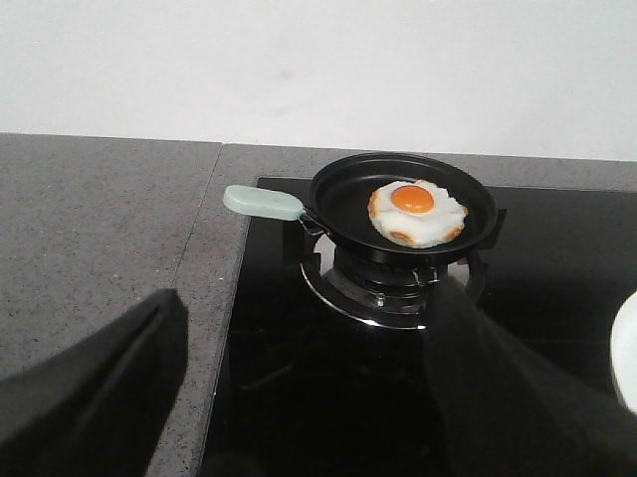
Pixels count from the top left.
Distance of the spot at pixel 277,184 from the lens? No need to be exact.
615 mm

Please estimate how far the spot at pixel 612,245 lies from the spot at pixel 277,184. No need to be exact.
385 mm

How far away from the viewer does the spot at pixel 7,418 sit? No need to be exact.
63 mm

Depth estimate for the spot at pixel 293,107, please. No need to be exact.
679 mm

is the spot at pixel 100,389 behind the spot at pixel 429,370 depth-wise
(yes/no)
no

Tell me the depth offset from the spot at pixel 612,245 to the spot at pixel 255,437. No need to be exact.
-197 mm

